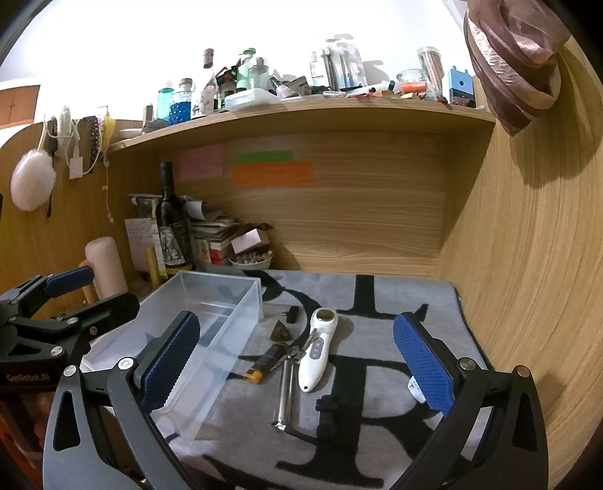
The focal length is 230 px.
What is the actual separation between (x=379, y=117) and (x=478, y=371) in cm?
37.4

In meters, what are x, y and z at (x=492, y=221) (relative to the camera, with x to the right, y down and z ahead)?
(0.299, -0.045, 0.261)

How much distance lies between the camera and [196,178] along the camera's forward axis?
0.590m

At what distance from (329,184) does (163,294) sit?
41.4 centimetres

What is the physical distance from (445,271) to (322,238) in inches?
12.23

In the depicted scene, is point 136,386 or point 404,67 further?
point 404,67

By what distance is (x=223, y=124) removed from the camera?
13.40 inches

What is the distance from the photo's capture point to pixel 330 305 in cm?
42.4

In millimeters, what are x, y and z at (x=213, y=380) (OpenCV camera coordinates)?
(-94, 147, 225)

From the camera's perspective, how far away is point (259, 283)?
1.190ft

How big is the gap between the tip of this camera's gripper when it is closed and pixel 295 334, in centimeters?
24.4

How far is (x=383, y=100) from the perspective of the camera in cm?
25.0

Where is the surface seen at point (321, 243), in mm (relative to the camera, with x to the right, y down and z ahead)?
(61, -19, 574)

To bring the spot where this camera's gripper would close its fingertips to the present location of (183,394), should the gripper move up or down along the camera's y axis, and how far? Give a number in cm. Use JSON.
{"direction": "down", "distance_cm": 9.2}

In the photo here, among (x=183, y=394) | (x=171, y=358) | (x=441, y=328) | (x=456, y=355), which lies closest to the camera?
(x=171, y=358)

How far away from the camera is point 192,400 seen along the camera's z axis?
0.578ft

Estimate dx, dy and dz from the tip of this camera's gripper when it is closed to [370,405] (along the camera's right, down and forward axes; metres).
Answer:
(0.085, 0.142, 0.088)

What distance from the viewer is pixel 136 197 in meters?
0.484

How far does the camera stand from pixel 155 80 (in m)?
0.501

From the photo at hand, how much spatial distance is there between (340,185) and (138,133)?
1.683ft

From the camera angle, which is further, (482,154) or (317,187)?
(317,187)

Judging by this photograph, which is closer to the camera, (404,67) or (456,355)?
(456,355)

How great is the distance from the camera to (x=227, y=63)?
18.28 inches

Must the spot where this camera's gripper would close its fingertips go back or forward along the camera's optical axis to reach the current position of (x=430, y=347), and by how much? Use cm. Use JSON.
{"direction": "back", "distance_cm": 5.4}

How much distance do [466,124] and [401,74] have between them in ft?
0.518

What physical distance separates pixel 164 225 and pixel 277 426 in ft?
1.392

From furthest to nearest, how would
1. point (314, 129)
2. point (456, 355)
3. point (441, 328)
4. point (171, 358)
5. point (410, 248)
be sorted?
point (410, 248)
point (314, 129)
point (441, 328)
point (456, 355)
point (171, 358)
